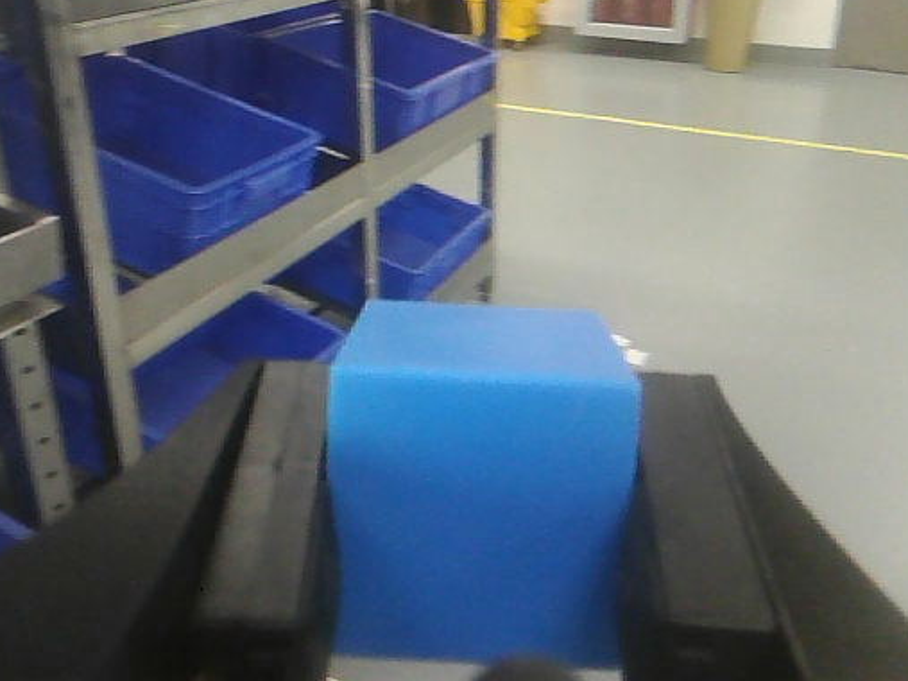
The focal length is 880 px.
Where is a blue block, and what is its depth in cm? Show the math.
Position in the image: (486, 422)
Edges: (472, 660), (489, 306)
Size in pixels = √((489 − 472)² + (660 − 306)²) = 354 px
True size ≈ 4.2 cm
Distance = focal length × true size ÷ size in pixels = 880 × 4.2 ÷ 354 = 10.4 cm
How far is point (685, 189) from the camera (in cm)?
355.6
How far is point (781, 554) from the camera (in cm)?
8.1
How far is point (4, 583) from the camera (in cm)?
6.9
